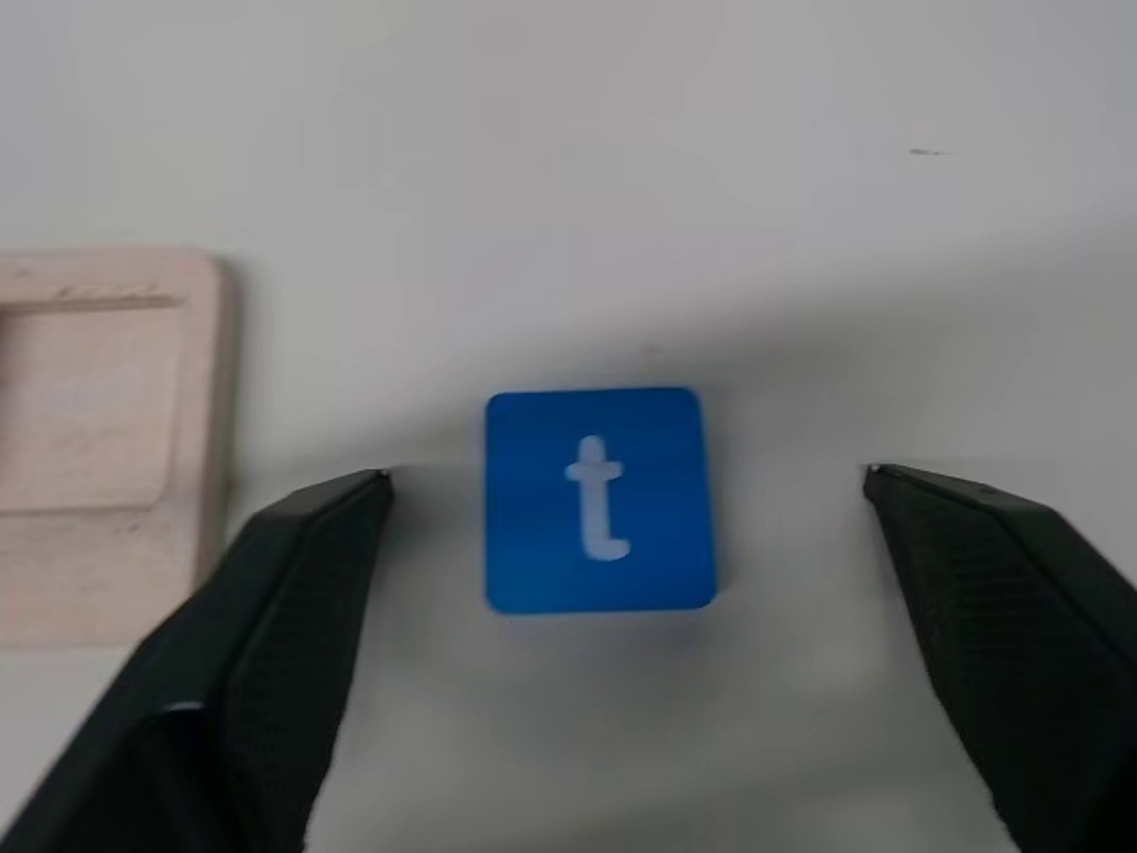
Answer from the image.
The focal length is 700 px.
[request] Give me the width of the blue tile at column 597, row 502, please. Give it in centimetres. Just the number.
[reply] 3.0
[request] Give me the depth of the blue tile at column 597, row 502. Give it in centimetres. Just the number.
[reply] 9.4
